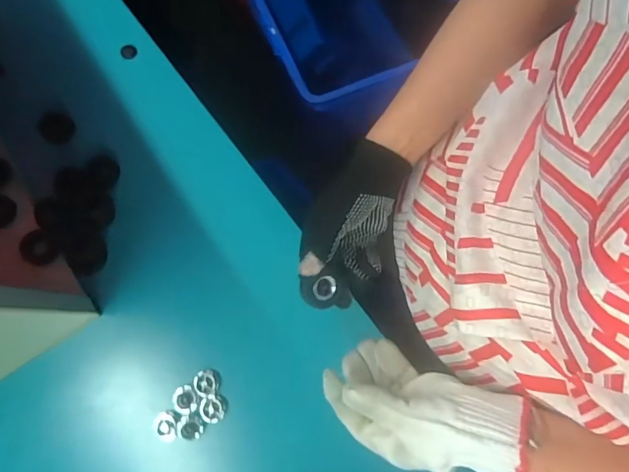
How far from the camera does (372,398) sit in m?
0.372

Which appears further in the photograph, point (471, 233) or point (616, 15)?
point (471, 233)

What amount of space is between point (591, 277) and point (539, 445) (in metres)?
0.167

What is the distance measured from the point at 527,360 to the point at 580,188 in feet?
0.469

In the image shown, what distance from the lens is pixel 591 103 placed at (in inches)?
8.79

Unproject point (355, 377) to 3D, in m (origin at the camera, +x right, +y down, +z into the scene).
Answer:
(0.035, 0.122, 0.401)

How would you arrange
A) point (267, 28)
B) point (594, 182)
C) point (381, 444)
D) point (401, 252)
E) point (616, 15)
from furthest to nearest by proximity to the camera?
point (267, 28), point (401, 252), point (381, 444), point (594, 182), point (616, 15)

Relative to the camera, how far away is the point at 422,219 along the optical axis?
39.1cm

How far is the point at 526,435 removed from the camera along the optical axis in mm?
333

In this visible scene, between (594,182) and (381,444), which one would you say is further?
(381,444)

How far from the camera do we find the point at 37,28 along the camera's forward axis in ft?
1.975

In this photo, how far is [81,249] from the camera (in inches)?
20.82

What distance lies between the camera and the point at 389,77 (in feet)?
3.382

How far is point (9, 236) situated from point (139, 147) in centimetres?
18.0

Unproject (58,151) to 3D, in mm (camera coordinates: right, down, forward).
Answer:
(-320, -106, 551)

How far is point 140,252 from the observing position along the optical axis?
54.7 centimetres

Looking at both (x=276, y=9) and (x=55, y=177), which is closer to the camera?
(x=55, y=177)

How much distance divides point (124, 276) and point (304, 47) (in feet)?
2.499

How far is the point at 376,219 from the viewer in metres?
0.414

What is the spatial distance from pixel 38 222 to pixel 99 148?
0.371 ft

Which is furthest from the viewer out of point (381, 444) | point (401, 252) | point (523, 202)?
point (401, 252)

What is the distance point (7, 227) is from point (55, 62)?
0.234 meters

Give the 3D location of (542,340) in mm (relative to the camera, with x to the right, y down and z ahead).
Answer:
(147, 67, 304)
